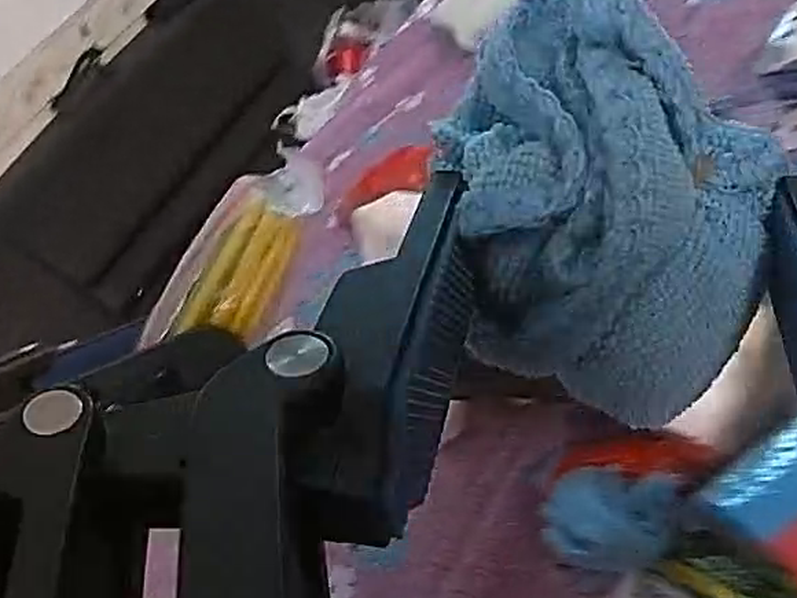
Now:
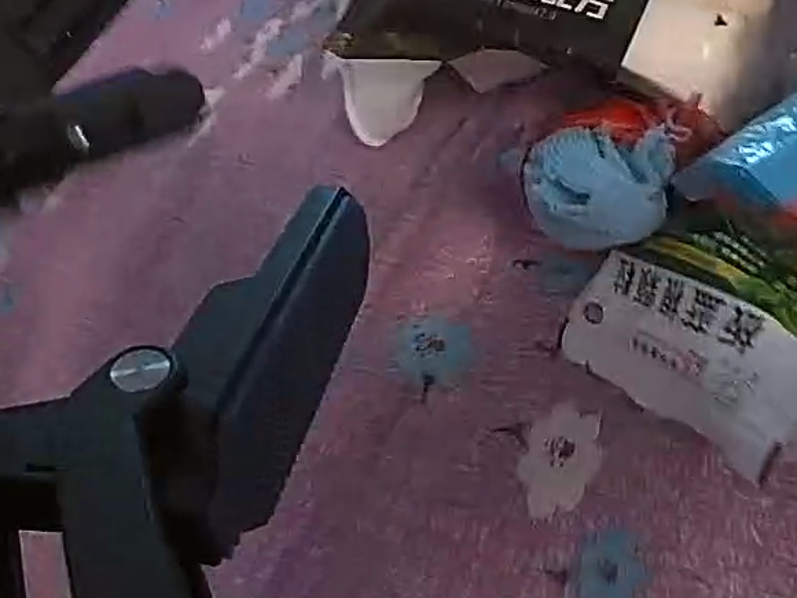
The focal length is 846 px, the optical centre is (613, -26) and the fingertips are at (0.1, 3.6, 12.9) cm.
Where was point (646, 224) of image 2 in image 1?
[650, 554]
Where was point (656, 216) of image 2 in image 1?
[658, 546]
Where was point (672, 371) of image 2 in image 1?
out of view
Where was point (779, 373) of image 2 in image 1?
out of view
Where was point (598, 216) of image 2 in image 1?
[603, 555]
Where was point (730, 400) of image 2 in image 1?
out of view
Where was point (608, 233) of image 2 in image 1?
[616, 562]
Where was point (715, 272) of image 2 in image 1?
[710, 594]
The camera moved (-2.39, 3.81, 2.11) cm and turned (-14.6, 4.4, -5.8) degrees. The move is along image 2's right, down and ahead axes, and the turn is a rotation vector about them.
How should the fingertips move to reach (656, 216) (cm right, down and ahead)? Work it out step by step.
Same point in image 1: (658, 546)
Lens distortion: large, but it mostly cancels out here
Without the rotation = (658, 546) rotated by (14.6, -4.4, 5.8) degrees = (550, 272)
Parallax in x = 550 - 656 = -106 px
Pixels from centre = 550 - 613 = -63 px
Depth = (focal length * move right - pixels from centre * move ahead) / parallax = (846 * (-2.39) - (-63) * 2.11) / (-106) = (-2021.94 - (-132.93)) / (-106) = -1889.01 / (-106) = 17.8 cm
Right of the camera = (x - centre x) * depth / focal length = (656 - 613) * 17.8 / 846 = 0.9 cm
Down from the camera = (y - centre y) * depth / focal length = (216 - (-26)) * 17.8 / 846 = 5.1 cm
Offset = (right, down, depth) - fingertips = (0.9, 5.1, 17.8) - (0.1, 3.6, 12.9) = (0.8, 1.5, 4.9) cm
If I closed now, would that point be between the fingertips? no
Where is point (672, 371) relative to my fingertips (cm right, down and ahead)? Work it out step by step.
Same point in image 1: out of view, so can't triangulate
Estimated depth ~ 15.4 cm
Right of the camera ~ 1.2 cm
Down from the camera ~ 7.9 cm
Offset = (right, down, depth) - fingertips = (1.2, 7.9, 15.4) - (0.1, 3.6, 12.9) = (1.1, 4.3, 2.5) cm
If I closed now, would that point be between the fingertips? no
